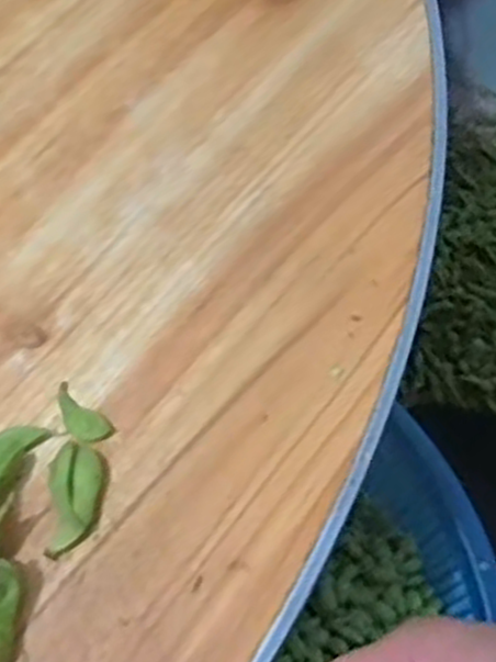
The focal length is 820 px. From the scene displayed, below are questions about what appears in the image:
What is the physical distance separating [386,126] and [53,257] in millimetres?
174

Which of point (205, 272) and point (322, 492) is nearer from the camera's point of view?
point (322, 492)

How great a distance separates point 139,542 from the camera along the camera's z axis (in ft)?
1.041

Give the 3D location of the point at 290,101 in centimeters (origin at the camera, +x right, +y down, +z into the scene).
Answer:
(2.1, -11.7, 41.7)

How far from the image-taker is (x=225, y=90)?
0.420 m

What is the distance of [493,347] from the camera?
3.482ft

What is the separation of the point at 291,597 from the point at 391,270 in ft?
0.478

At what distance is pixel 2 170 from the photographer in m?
0.403

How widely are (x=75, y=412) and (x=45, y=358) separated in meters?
0.030

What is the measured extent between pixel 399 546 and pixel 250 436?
21.0 cm

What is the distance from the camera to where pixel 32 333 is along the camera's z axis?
1.181 ft

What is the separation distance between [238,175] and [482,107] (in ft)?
3.790

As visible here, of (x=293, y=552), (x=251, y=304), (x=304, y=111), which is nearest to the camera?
(x=293, y=552)

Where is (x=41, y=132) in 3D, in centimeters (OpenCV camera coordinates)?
(-10.6, -10.2, 41.4)

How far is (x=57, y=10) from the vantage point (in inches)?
18.09

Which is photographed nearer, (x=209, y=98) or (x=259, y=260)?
(x=259, y=260)

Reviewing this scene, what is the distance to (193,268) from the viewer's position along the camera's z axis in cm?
37.1

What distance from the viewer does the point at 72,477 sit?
0.323 meters

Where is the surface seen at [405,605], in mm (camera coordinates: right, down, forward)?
(89, 156, 484)

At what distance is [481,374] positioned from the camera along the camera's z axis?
1.054 meters

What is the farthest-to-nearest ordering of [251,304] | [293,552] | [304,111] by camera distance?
[304,111], [251,304], [293,552]

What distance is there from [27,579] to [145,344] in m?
0.105
